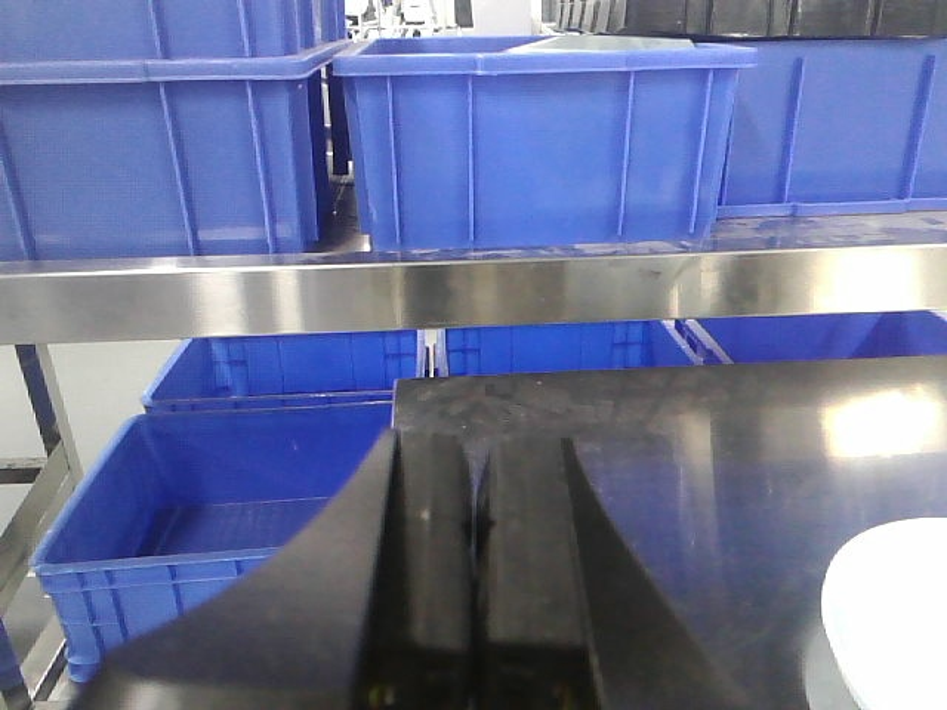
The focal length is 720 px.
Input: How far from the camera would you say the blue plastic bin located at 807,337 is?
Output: roughly 1.156 meters
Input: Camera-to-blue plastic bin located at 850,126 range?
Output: roughly 0.737 meters
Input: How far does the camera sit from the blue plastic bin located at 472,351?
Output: roughly 1.415 meters
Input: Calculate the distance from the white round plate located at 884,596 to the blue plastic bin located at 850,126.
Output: roughly 0.546 meters
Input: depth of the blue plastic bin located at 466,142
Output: roughly 0.623 meters
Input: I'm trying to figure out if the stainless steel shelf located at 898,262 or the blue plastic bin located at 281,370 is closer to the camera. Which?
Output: the stainless steel shelf
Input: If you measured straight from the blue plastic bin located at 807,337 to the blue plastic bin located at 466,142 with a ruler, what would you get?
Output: roughly 0.784 meters
